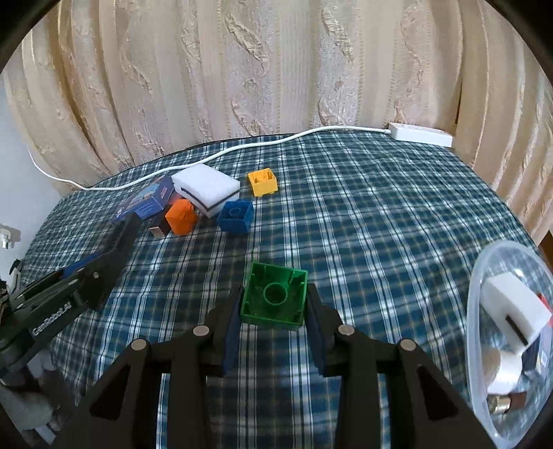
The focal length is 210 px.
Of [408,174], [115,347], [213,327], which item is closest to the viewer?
[213,327]

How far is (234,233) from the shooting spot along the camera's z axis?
231 mm

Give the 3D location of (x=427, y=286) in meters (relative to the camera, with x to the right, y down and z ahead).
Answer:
(0.141, 0.046, 0.152)

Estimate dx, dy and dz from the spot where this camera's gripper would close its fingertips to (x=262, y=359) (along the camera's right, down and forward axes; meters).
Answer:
(-0.009, 0.055, 0.008)

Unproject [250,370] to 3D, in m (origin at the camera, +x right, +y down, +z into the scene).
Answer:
(-0.016, 0.099, 0.132)

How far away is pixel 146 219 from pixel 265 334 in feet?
0.762

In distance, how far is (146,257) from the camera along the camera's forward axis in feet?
0.731

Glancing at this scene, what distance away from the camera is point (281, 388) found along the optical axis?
12.0 cm

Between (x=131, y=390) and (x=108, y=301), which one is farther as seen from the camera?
(x=108, y=301)

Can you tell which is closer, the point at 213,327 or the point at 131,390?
the point at 131,390

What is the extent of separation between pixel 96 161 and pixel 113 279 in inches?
18.51

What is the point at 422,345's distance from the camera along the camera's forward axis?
11.9cm

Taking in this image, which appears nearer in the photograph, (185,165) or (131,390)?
(131,390)

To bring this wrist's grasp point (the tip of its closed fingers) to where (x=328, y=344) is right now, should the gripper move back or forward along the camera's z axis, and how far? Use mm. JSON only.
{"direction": "back", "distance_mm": 56}

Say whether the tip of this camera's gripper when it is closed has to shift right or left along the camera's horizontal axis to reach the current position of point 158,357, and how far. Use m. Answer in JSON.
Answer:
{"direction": "left", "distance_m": 0.046}

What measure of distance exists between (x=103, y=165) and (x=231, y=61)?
399 mm

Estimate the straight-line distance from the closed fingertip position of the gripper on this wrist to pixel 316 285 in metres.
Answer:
0.058

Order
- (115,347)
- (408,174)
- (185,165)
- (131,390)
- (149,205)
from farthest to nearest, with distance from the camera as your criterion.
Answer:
(185,165) > (408,174) > (149,205) > (115,347) > (131,390)

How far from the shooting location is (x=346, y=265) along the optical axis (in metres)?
0.184

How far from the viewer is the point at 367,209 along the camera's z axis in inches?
9.06

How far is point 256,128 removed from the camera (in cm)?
40.4

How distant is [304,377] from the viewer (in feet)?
0.407

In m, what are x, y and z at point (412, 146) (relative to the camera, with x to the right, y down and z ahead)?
(0.288, -0.184, 0.339)

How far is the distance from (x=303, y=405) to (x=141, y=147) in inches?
21.64

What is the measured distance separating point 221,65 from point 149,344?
424mm

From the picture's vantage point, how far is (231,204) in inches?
9.25

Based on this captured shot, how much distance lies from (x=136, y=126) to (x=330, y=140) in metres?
0.424
